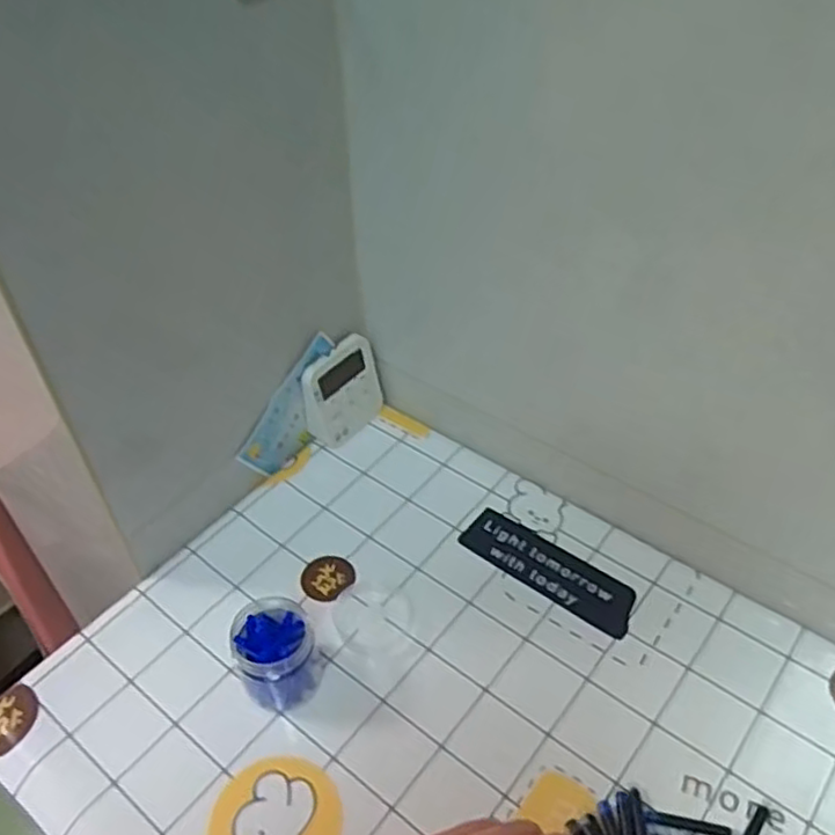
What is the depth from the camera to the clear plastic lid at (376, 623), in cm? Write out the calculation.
Opposite edges: (332, 618), (411, 618)
Real size parallel to the image plane ≈ 5.6 cm
Size in pixels = 411 - 332 = 79 px
Focal length ≈ 770 px
Depth = focal length * real size / size in pixels = 770 * 5.6 / 79 = 54.6 cm
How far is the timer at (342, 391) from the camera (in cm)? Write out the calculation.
Opposite edges: (342, 339), (342, 445)
Real size parallel to the image plane ≈ 9.0 cm
Size in pixels = 445 - 339 = 106 px
Depth = focal length * real size / size in pixels = 770 * 9.0 / 106 = 65.4 cm
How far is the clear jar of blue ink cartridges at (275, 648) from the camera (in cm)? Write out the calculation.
Opposite edges: (275, 598), (275, 712)
Real size parallel to the image plane ≈ 7.4 cm
Size in pixels = 712 - 598 = 114 px
Depth = focal length * real size / size in pixels = 770 * 7.4 / 114 = 50.0 cm
